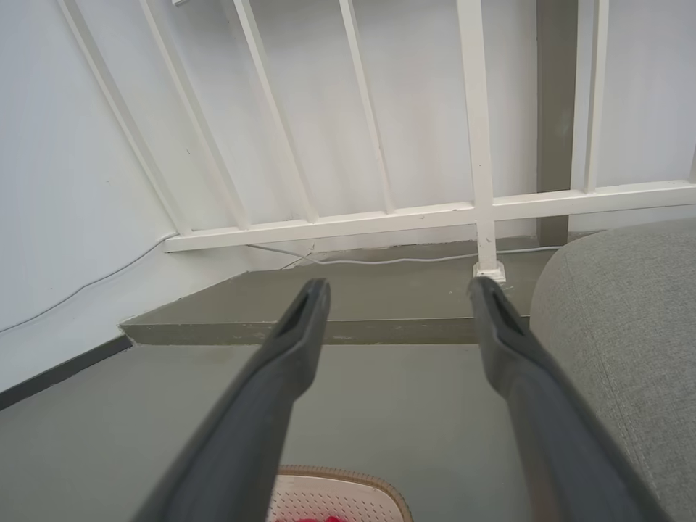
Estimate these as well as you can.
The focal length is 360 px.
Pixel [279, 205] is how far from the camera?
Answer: 113.5 centimeters.
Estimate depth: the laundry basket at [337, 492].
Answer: 45.5 centimeters.
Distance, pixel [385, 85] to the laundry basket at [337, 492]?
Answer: 85.9 centimeters.
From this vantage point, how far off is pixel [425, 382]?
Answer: 68.4 centimeters.
